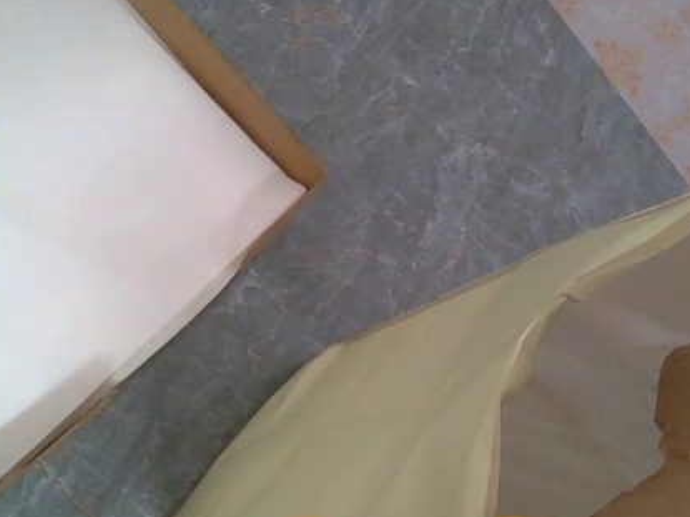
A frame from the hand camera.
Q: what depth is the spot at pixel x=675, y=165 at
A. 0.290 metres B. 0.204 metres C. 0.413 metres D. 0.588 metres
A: D.
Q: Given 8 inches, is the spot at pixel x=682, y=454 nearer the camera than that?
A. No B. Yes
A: B.
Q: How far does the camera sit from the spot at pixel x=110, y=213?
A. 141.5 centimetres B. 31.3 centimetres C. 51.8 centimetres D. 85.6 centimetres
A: B.
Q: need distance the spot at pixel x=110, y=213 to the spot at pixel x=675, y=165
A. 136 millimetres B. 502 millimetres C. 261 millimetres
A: B.
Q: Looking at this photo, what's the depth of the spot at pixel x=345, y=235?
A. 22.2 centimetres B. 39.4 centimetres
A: B.
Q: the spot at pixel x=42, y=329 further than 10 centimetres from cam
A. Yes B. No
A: A.
